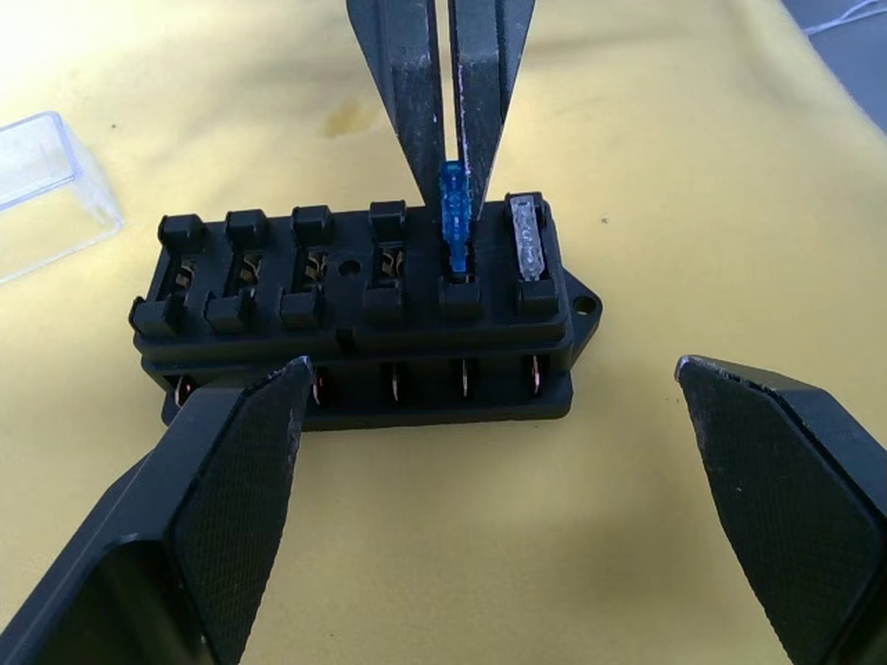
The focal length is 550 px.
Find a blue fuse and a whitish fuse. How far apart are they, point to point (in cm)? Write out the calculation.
Blue fuse: pixel (453, 208), depth ≈ 9.6 cm
Whitish fuse: pixel (527, 240), depth ≈ 10.2 cm
Offset in the image plane ≈ 1.5 cm
Depth offset = 10.2 - 9.6 = 0.6 cm
Total distance = √(offset in the image plane² + depth offset²) = √(1.5² + 0.6²) = 1.6 cm
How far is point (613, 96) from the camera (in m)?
0.170
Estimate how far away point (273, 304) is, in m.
0.106
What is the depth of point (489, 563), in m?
0.101
